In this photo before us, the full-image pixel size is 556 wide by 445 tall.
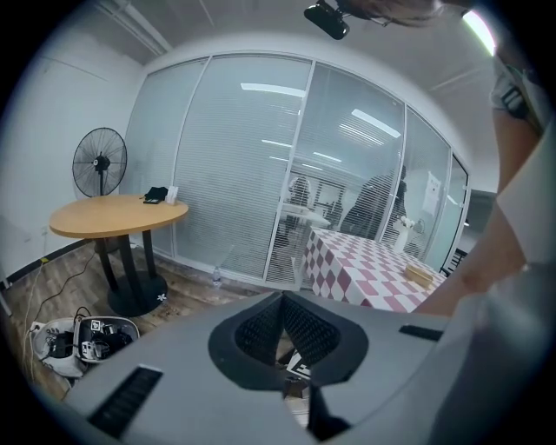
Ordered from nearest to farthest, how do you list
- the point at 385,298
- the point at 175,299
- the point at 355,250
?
the point at 385,298 < the point at 355,250 < the point at 175,299

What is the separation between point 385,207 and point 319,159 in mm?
808

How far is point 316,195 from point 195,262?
1.410 m

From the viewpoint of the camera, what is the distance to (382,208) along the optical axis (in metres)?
1.093

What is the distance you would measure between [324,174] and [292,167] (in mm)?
277

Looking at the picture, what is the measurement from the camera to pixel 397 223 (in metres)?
1.109

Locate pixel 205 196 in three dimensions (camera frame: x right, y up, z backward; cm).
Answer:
(-67.7, 25.4, -108.5)

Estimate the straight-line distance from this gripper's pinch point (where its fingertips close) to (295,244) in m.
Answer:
1.103

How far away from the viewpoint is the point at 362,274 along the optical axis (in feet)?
1.504

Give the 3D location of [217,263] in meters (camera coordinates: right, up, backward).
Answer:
(-0.645, -0.403, -1.253)

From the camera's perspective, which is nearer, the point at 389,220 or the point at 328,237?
the point at 328,237

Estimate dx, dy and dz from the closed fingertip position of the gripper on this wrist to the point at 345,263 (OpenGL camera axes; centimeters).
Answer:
(27.6, -11.7, -41.6)

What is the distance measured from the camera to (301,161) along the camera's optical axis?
1009mm

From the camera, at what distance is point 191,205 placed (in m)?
1.106

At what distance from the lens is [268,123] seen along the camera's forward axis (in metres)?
0.927

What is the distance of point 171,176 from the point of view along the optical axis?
1.027 m

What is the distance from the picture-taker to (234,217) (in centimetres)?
112.9

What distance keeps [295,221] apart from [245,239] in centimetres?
48.7

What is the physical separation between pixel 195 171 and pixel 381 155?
1733 mm

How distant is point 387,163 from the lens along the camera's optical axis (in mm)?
979

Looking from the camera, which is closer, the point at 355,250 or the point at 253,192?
the point at 355,250

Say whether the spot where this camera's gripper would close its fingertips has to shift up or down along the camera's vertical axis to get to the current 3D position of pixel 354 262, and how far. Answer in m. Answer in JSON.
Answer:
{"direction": "down", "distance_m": 0.124}

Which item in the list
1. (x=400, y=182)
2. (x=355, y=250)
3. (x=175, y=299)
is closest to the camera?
(x=355, y=250)

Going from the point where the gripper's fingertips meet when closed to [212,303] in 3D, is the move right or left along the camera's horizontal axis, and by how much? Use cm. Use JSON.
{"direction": "left", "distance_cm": 56.8}

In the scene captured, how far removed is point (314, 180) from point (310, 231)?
430 mm

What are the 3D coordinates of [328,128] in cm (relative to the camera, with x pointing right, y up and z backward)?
(41.1, 81.8, -92.7)

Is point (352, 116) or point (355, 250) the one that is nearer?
point (355, 250)
